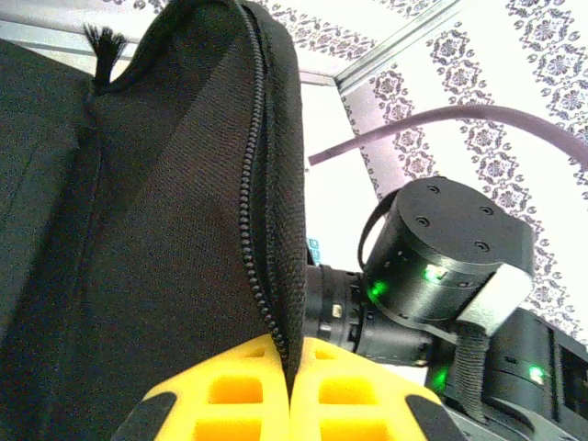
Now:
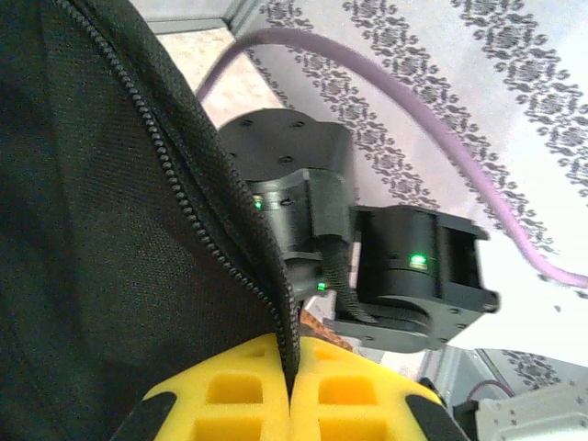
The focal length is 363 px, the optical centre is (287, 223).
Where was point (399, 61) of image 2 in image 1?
[488, 161]
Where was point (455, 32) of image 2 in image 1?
[550, 152]
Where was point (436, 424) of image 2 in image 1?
on the gripper
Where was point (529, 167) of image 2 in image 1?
out of view
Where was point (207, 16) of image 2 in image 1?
[323, 74]
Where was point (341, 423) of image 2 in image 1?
on the gripper
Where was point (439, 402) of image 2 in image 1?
on the gripper
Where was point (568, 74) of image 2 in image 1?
out of view
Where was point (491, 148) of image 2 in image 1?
[558, 267]
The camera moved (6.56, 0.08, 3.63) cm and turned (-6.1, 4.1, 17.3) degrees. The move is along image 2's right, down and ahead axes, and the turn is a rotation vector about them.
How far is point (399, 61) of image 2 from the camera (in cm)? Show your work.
Same point in image 1: (488, 161)
Lens distortion: small
With the camera's turn undone = (488, 161) rotated by (6.1, -4.1, -17.3) degrees = (429, 70)
Disparity in x = 429 - 399 = 30 px
Pixels from centre = 429 - 287 = 142 px
Depth = (focal length * move right - pixels from centre * move ahead) / disparity = (363 * 6.56 - 142 * 3.63) / 30 = (2381.28 - 515.46) / 30 = 1865.82 / 30 = 62.2 cm
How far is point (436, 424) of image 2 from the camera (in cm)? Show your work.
Same point in image 1: it moves with the camera, so can't triangulate
Depth by eye ~ 5.6 cm
